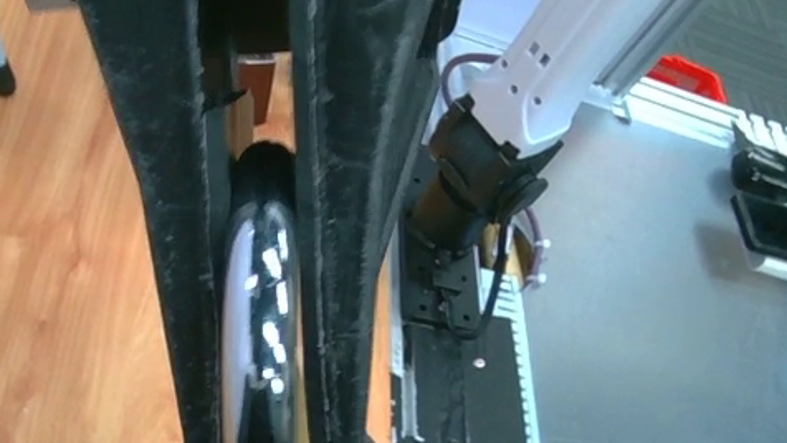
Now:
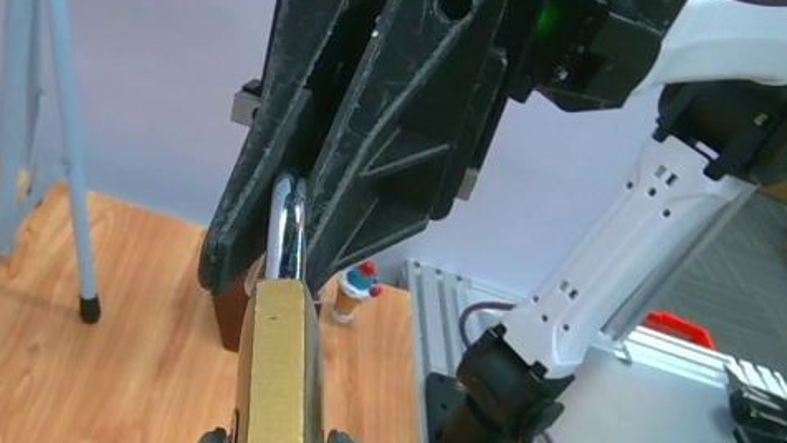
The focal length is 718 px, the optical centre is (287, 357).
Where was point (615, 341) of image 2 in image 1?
[616, 96]
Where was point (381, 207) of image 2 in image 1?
moved
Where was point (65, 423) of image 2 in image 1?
out of view
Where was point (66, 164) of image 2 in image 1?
out of view
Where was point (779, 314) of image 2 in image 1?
out of view
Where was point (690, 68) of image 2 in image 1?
out of view
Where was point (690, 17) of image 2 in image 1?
out of view
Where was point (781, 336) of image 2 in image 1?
out of view
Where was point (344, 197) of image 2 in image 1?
moved
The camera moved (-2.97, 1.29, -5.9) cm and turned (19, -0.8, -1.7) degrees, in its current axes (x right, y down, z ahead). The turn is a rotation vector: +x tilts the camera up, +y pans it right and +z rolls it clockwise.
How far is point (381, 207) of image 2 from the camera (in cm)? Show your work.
Match in image 1: it moved, so can't triangulate
Estimated depth ≈ 19.8 cm
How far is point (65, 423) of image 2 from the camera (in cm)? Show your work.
Match in image 1: out of view, so can't triangulate
Estimated depth ≈ 58.4 cm
